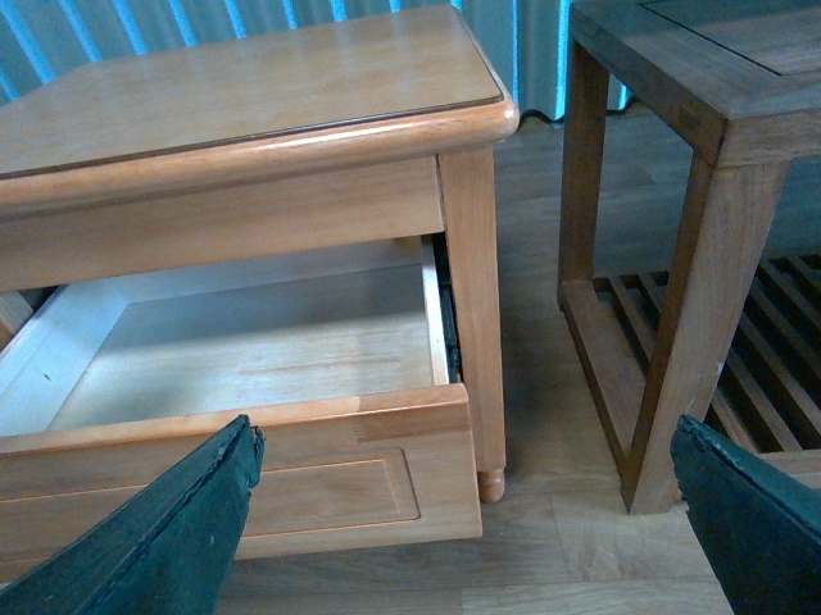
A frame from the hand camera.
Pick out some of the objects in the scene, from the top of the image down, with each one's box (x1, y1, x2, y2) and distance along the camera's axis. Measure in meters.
1. dark wooden side table: [558, 0, 821, 512], 0.348 m
2. wooden cabinet with drawer: [0, 6, 518, 578], 0.370 m

